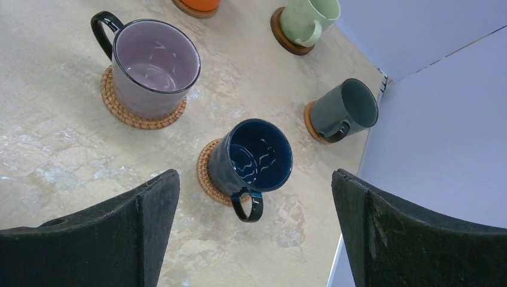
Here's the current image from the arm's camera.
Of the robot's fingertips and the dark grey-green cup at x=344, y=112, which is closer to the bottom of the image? The robot's fingertips.
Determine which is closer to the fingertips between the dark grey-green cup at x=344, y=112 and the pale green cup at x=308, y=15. The dark grey-green cup.
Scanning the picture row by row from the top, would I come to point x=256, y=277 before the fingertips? No.
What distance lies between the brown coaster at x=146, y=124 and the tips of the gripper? 238 mm.
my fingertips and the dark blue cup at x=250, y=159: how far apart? 234 mm.
